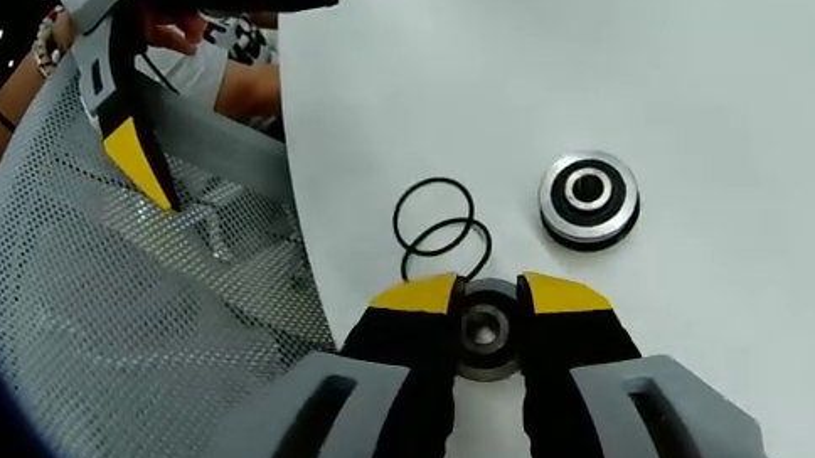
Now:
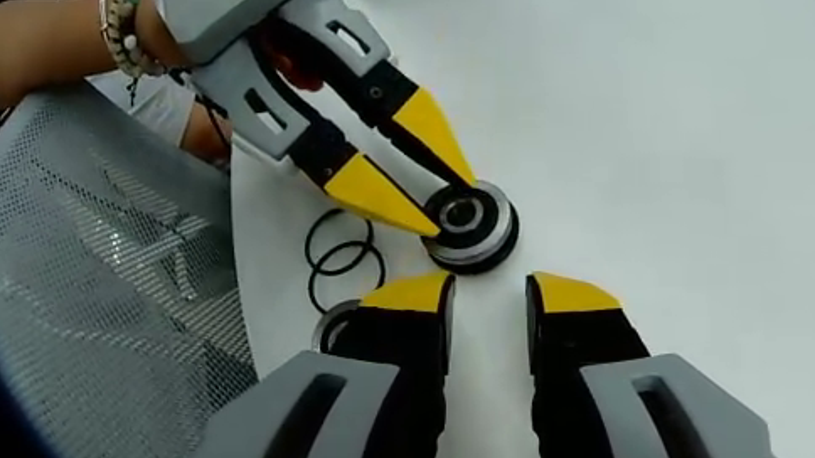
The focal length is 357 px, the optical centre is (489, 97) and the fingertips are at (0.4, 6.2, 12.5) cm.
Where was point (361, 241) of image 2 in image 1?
[463, 218]
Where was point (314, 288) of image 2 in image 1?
[407, 270]
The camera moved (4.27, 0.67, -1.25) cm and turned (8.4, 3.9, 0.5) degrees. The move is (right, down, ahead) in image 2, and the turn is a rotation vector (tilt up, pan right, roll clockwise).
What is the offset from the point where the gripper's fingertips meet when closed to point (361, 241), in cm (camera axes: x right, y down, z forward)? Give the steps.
Same point in image 1: (463, 218)
Lens distortion: too large to triangulate
Depth by eye ≈ 16.7 cm
Right of the camera ≈ -6.7 cm
Down from the camera ≈ 7.5 cm
From the fingertips = (right, down, depth) - fingertips = (-6.7, 7.5, 16.7) - (0.4, 6.2, 12.5) = (-7.1, 1.3, 4.2) cm
Between the fingers? no
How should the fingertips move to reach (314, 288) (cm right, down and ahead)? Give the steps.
Same point in image 1: (407, 270)
Lens distortion: too large to triangulate
Depth by eye ≈ 14.8 cm
Right of the camera ≈ -9.0 cm
Down from the camera ≈ 9.8 cm
From the fingertips = (right, down, depth) - fingertips = (-9.0, 9.8, 14.8) - (0.4, 6.2, 12.5) = (-9.4, 3.6, 2.3) cm
Between the fingers? no
